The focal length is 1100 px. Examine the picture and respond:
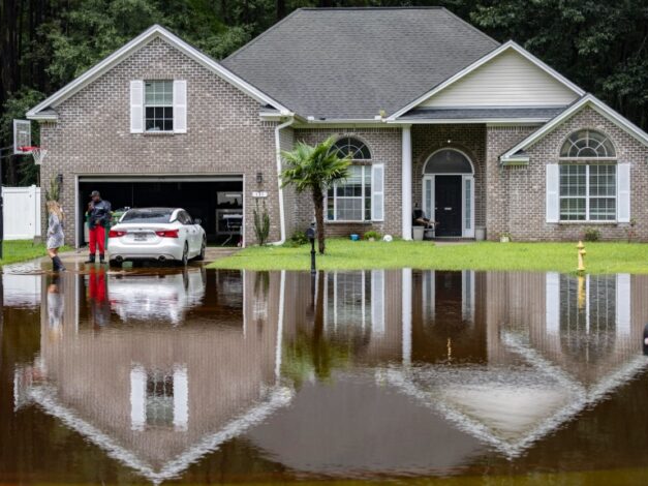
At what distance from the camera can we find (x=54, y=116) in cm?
3262

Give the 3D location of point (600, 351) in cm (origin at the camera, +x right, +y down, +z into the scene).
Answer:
(316, 123, 1257)

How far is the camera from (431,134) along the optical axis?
36.8 m

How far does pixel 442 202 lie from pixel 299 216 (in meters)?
5.15

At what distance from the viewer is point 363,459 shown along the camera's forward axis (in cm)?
765

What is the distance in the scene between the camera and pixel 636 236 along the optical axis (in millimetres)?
34141

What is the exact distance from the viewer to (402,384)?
34.2 ft

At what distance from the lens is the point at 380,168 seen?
36047 mm

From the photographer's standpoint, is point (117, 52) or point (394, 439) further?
point (117, 52)

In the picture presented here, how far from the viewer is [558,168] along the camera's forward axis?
34121 millimetres

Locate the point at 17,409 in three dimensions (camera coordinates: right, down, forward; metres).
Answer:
(-2.60, 1.41, 9.29)

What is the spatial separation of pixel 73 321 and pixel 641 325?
304 inches

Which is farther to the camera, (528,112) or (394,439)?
(528,112)

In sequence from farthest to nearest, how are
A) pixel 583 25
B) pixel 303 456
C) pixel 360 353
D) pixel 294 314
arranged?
pixel 583 25 → pixel 294 314 → pixel 360 353 → pixel 303 456

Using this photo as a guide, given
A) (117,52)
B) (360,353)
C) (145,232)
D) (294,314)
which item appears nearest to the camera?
(360,353)

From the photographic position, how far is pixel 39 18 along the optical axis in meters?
56.3

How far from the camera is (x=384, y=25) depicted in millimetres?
40863

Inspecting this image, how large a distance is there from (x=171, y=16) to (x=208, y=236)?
541 inches

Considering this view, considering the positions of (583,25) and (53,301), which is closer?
(53,301)

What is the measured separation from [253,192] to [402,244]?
4.77 metres

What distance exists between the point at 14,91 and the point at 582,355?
4591cm

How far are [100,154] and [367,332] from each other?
20.6 metres

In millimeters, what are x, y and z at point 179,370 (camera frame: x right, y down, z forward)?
(-1472, 1298, 11192)
